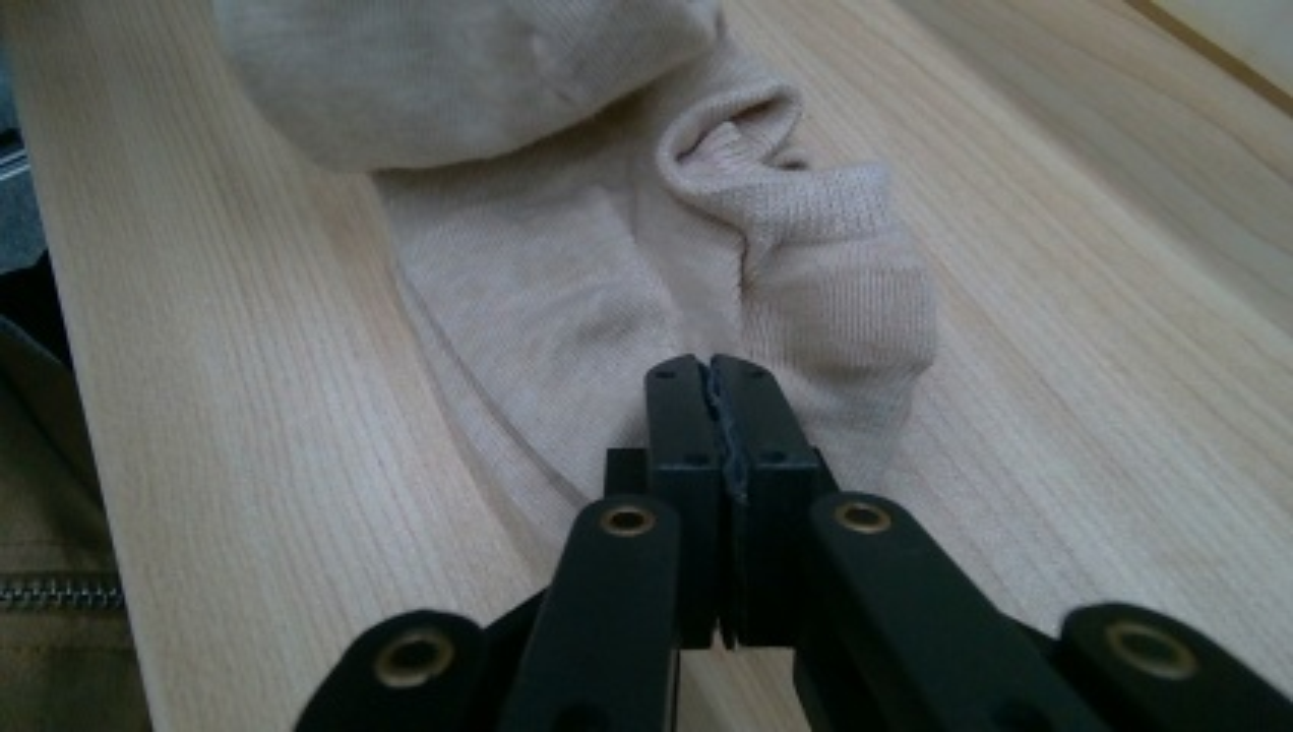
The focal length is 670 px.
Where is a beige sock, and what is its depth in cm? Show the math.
Pixel: (620, 248)
Endpoints: (443, 391), (891, 214)
Apparent size = √((891 - 443)² + (391 - 214)²) = 482 px
True size ≈ 8.0 cm
Depth = focal length · true size / apparent size = 670 · 8.0 / 482 = 11.1 cm
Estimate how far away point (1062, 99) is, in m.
0.14
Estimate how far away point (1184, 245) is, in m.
0.13
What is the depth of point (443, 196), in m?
0.13
